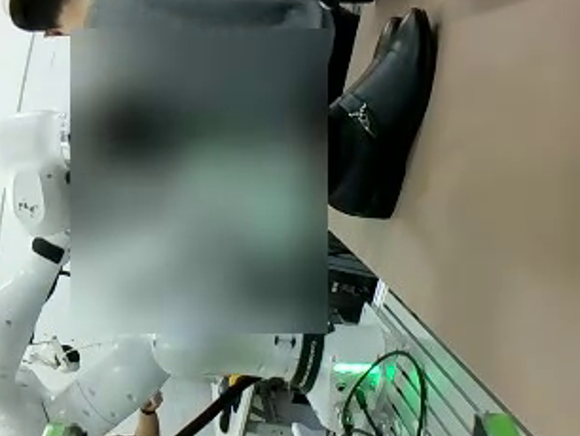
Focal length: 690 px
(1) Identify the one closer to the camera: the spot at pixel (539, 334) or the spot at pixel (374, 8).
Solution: spot at pixel (539, 334)
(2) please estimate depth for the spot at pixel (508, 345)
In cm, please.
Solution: 51.7
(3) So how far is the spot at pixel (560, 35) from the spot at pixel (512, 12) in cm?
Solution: 10.7
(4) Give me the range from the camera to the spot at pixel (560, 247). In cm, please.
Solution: 47.7
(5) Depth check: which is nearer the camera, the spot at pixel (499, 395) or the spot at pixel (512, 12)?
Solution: spot at pixel (499, 395)
